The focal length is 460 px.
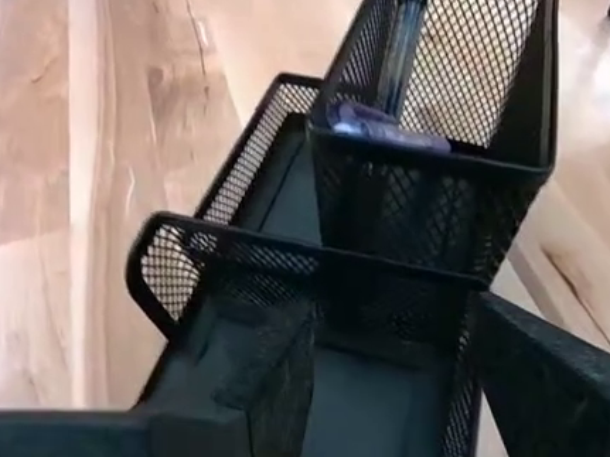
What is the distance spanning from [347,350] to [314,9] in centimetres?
24.5

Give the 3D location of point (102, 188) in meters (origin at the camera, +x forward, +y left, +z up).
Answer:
(0.233, 0.097, 0.019)

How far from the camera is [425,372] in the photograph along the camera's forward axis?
0.493ft

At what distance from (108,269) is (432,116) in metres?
0.17

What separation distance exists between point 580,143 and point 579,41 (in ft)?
0.30

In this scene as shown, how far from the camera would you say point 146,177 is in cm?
23.5

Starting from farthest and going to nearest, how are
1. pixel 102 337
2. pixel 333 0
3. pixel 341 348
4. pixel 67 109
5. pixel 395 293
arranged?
pixel 333 0
pixel 67 109
pixel 102 337
pixel 341 348
pixel 395 293

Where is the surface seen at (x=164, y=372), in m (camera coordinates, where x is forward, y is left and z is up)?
(0.162, 0.047, -0.050)

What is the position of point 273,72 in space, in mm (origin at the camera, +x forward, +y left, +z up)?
(274, 18, 92)

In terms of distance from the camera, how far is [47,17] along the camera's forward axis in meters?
0.33

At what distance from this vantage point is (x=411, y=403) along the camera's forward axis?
0.15 m

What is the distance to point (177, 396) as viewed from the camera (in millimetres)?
60

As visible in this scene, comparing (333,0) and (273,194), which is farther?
(333,0)

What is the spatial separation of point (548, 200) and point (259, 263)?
0.477ft

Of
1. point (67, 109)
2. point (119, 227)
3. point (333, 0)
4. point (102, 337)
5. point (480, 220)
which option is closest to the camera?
point (480, 220)

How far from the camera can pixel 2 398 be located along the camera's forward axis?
17.8 centimetres

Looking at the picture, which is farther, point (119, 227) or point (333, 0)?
point (333, 0)

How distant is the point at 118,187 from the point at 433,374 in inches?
6.74

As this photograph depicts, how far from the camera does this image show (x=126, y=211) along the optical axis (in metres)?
0.22

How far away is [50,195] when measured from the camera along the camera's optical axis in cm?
23.3

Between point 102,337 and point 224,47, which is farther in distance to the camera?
point 224,47

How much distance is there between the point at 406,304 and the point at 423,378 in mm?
35

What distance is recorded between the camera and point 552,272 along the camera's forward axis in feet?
0.60
